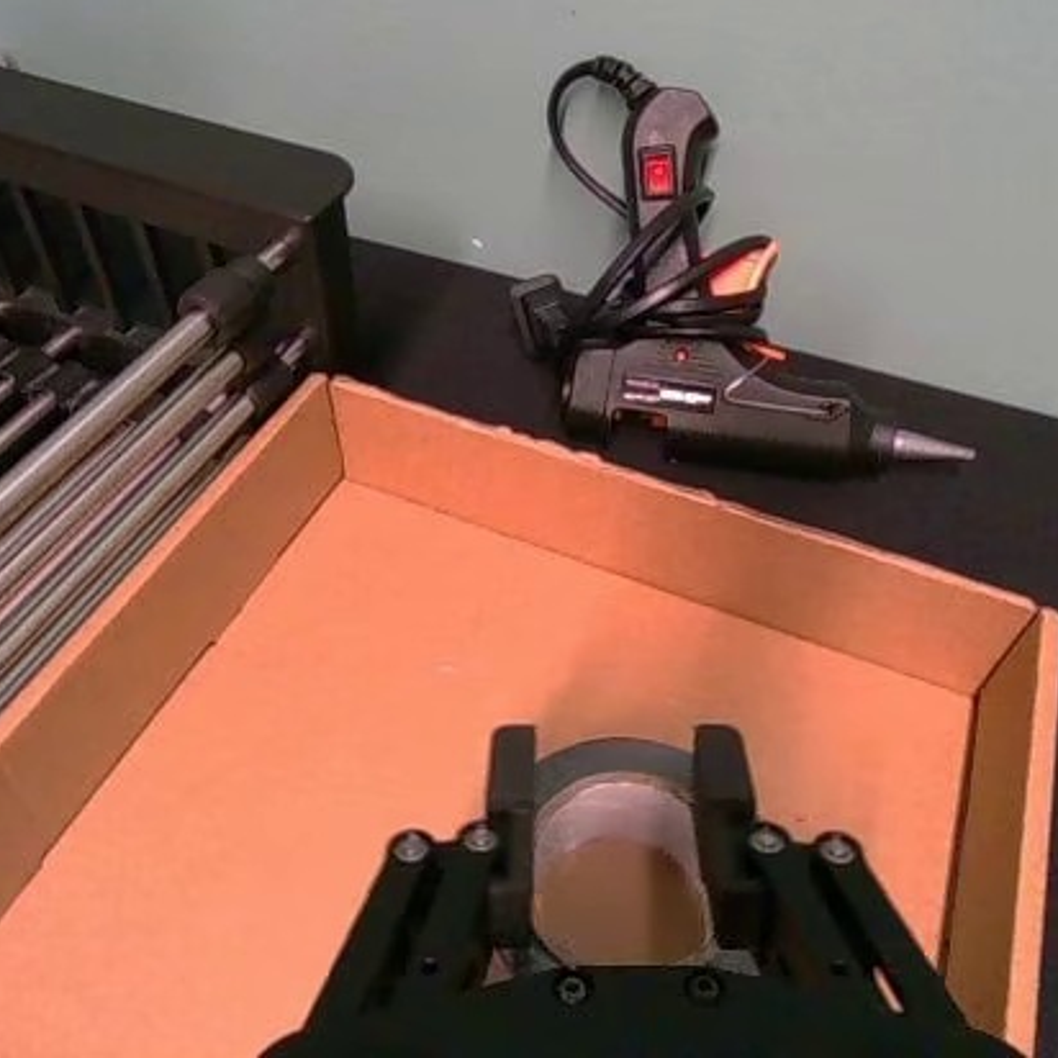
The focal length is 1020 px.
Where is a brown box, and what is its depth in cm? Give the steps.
Position in the image: (139, 871)
Endpoints: (1, 719), (1054, 719)
Size in pixels = 1054 − 1 = 1053 px
Actual size ≈ 21.6 cm
Depth = focal length × actual size / size in pixels = 1020 × 21.6 / 1053 = 20.9 cm
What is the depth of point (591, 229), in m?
0.356
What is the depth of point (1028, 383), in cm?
33.5
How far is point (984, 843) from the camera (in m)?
0.214
